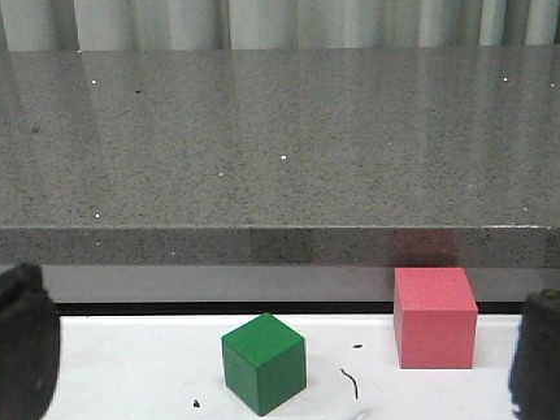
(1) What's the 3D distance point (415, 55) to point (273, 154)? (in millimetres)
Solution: 472
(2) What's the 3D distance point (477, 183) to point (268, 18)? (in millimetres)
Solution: 611
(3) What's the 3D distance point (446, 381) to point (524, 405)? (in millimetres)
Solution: 449
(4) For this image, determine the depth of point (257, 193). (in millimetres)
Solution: 624
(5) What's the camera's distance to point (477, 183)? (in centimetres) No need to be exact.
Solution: 62
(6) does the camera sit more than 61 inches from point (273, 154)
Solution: no
